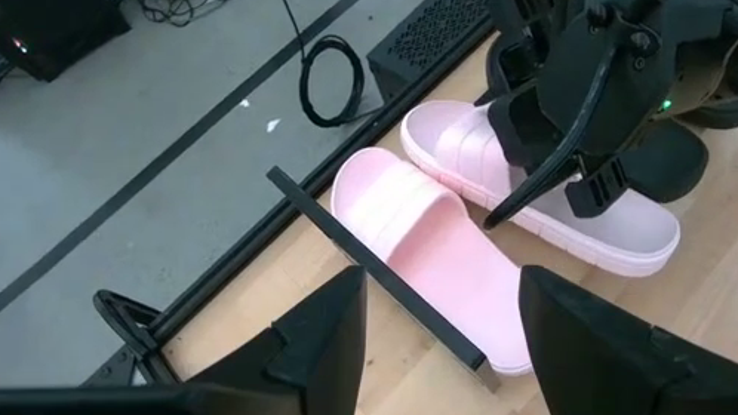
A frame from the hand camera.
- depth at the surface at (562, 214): 404 mm
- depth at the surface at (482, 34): 582 mm
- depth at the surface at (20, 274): 1769 mm
